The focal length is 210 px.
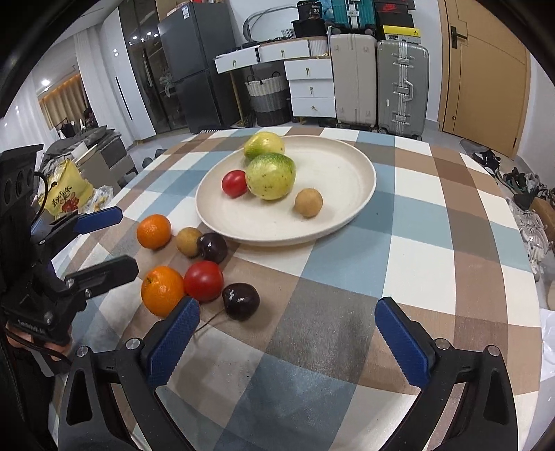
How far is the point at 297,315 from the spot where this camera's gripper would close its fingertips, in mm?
37

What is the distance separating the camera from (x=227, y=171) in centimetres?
28.8

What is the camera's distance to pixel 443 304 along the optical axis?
138mm

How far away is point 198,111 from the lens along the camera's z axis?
189.1 cm

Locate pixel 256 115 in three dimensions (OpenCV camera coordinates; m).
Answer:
(-0.298, -1.215, 1.802)

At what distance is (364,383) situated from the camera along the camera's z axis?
116mm

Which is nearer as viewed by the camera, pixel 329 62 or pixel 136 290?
pixel 136 290

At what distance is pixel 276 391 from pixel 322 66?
1.799 metres

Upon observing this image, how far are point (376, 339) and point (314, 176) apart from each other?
206mm

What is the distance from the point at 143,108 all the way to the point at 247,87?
200.9 cm

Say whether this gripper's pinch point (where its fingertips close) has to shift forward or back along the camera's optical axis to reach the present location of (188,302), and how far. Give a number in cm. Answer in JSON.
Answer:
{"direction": "back", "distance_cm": 3.1}

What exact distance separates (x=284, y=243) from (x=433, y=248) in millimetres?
147

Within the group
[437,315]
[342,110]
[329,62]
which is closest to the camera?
[437,315]

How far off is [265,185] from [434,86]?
2.228 metres

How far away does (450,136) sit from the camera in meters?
1.433

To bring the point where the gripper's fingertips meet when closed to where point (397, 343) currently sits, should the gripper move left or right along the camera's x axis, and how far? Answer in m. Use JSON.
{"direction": "right", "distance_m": 0.049}

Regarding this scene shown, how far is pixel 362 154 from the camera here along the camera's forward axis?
244 millimetres

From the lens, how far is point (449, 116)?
135.6 cm

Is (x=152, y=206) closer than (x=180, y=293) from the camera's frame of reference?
No

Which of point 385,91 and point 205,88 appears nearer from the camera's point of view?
point 385,91

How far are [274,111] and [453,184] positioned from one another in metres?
1.888

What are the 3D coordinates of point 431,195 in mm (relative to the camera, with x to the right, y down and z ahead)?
(184, -57, 222)

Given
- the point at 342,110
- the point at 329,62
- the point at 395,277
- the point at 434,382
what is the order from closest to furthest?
the point at 434,382
the point at 395,277
the point at 329,62
the point at 342,110

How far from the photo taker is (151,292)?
0.494ft

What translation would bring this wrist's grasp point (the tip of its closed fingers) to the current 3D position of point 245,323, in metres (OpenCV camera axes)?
(-0.035, 0.030, 0.030)

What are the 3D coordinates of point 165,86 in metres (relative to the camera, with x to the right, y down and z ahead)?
(-1.560, -1.974, 1.859)

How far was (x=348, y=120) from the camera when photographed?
1490mm
